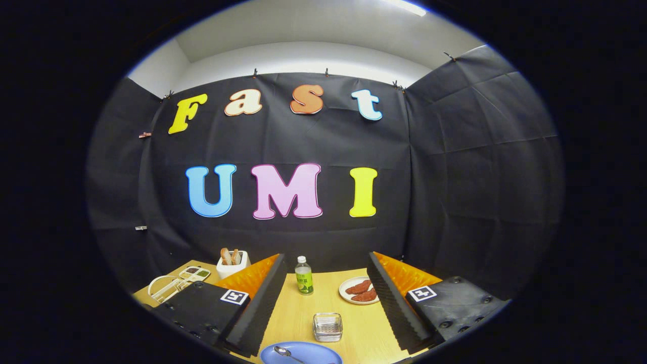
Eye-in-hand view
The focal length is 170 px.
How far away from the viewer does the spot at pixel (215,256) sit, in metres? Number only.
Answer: 0.693
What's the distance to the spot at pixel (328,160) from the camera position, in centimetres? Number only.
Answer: 84.4
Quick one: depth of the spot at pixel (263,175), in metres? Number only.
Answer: 0.760
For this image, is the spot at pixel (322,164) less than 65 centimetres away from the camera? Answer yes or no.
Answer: No
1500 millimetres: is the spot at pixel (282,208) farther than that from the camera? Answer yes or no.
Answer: No
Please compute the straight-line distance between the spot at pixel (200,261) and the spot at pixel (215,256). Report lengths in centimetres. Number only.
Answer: 15.2
